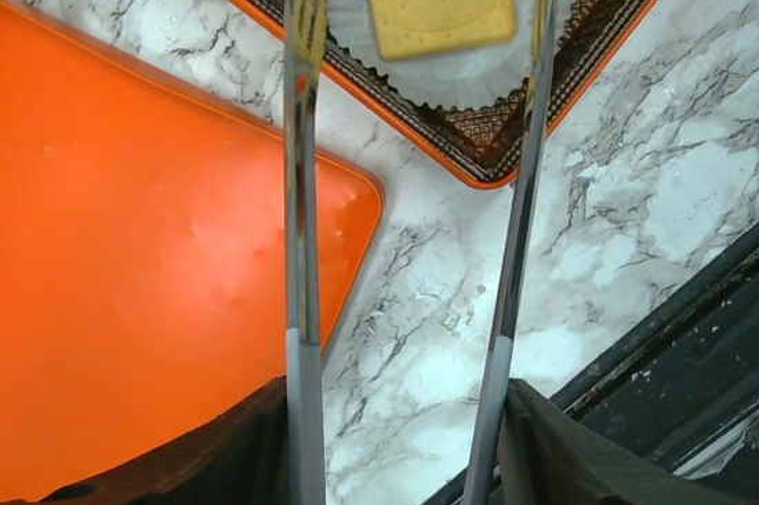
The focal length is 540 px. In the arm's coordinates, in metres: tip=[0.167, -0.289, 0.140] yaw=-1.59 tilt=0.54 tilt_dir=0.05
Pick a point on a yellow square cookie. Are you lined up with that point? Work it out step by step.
Yellow square cookie: at (421, 18)
Where the gripper would land: (420, 274)
Offset right in the image ≈ 0.002 m
Offset up in the image ≈ 0.110 m
Image right, in the arm's axes = (cos(yaw), sin(yaw)) = (cos(-1.59), sin(-1.59)) = (-0.019, -1.000)
Image up, in the arm's axes = (-sin(yaw), cos(yaw)) = (1.000, -0.019)
Move = offset right × image right + offset up × image up = 0.002 × (-0.019, -1.000) + 0.110 × (1.000, -0.019) = (0.110, -0.004) m
Target = tip + move = (0.167, -0.289) + (0.110, -0.004) = (0.277, -0.293) m
Distance to move = √(0.110² + (-0.004)²) = 0.110 m
Lined up (within 0.02 m)? 0.110 ≥ 0.02, so no
